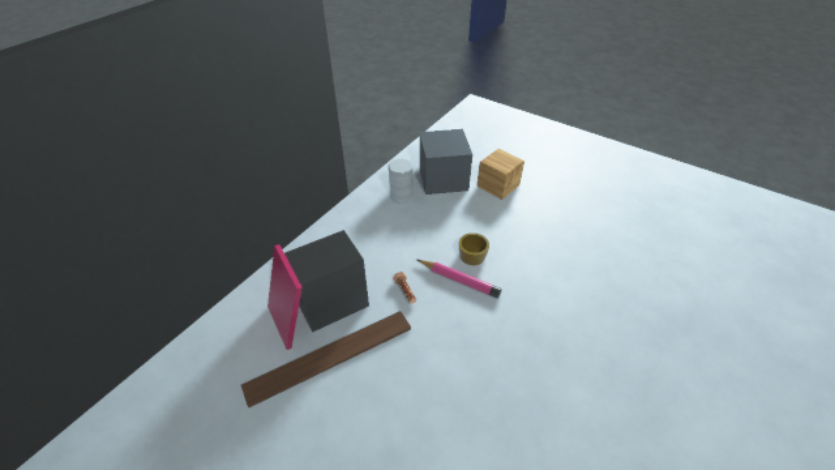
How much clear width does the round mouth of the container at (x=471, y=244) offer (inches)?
1.1 in
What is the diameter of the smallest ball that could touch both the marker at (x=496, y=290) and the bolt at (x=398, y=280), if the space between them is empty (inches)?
0.9 in
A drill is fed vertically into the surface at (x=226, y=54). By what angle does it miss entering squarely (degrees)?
90°
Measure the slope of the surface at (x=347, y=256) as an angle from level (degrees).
1°
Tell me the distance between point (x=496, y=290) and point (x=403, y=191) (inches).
6.9 in
